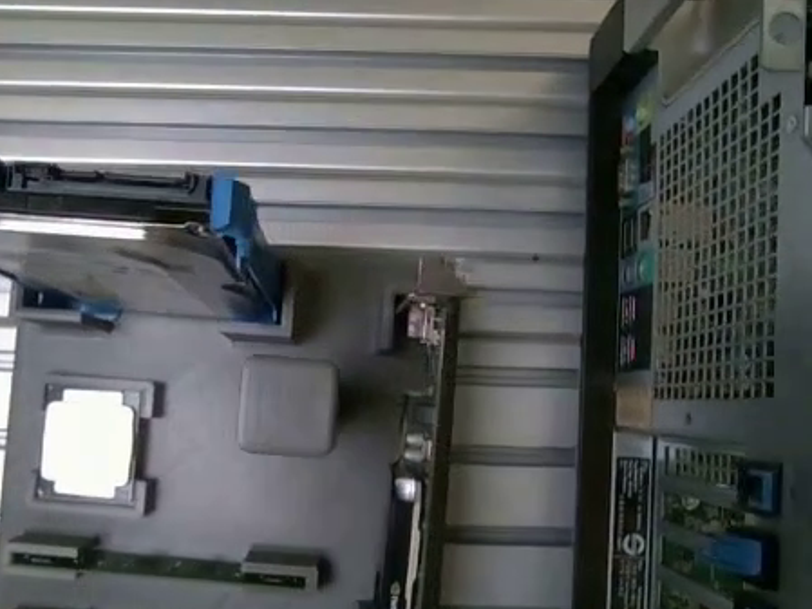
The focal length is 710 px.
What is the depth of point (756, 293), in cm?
21.8
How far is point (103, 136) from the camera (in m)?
0.36
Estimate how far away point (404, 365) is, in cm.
34.2
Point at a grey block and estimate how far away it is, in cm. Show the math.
Location: (290, 394)
Edges: (284, 454), (291, 358)
Apparent size = √((291 − 284)² + (454 − 358)²) = 96 px
True size ≈ 2.8 cm
Depth = focal length × true size ÷ apparent size = 710 × 2.8 ÷ 96 = 20.7 cm
